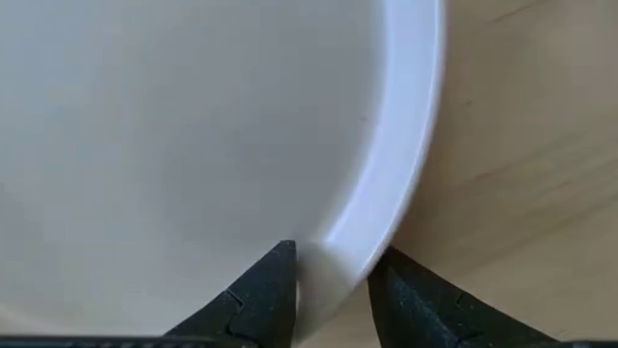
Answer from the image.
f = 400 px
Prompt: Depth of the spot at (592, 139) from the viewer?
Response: 9.4 centimeters.

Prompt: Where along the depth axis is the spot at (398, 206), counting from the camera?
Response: The spot at (398, 206) sits about 8.9 centimeters away.

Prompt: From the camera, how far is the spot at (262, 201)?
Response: The camera is 10.7 centimeters from the spot at (262, 201).

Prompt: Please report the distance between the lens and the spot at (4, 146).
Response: Approximately 11.4 centimeters.

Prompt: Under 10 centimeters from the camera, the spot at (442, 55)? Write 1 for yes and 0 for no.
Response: 1

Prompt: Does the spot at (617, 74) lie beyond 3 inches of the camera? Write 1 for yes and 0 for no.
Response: 1

